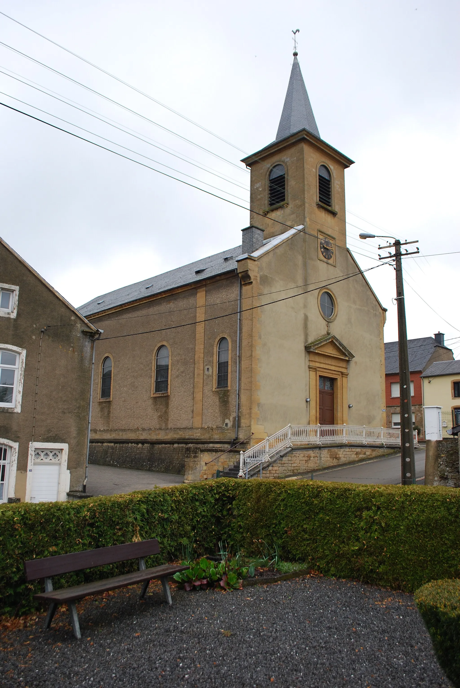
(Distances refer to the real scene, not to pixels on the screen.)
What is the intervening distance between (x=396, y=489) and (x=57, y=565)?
5.00 meters

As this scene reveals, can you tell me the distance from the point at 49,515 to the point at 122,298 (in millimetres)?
27105

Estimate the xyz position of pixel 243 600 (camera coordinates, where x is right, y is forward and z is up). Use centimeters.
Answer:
(18, 736, -345)

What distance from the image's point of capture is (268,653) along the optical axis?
18.7 ft

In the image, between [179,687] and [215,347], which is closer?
[179,687]

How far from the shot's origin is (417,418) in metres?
44.1

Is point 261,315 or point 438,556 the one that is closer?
point 438,556

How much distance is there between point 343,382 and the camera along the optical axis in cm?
2656

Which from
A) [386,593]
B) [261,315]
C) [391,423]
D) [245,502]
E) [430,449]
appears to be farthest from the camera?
[391,423]

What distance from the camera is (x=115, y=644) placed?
235 inches

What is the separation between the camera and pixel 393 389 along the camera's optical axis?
152 ft

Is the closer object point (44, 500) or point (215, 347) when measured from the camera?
point (44, 500)

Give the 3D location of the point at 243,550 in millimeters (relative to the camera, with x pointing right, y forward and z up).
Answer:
(242, 9734, -3668)

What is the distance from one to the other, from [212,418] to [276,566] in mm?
14471

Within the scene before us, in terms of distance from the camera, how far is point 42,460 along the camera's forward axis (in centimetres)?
1667

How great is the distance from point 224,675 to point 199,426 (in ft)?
60.4

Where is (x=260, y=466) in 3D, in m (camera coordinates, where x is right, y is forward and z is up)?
(1.06, 18.95, -4.24)

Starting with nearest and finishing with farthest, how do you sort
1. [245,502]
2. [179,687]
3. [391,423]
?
[179,687]
[245,502]
[391,423]

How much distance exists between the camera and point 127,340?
29594 millimetres

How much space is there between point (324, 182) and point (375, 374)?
10.3 meters

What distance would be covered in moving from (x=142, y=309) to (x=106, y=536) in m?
21.6

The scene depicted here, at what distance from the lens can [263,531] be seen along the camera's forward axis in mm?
9617

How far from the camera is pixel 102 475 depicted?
23.6m
